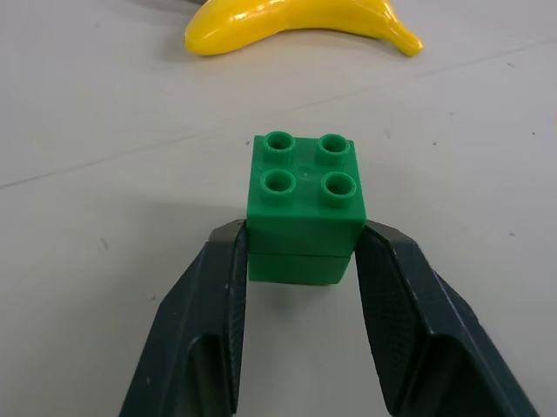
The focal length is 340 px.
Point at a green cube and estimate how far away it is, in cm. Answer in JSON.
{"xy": [305, 211], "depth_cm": 9.0}
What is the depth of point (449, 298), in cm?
6.4
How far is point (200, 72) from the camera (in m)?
0.195
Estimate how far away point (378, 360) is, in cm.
7.7
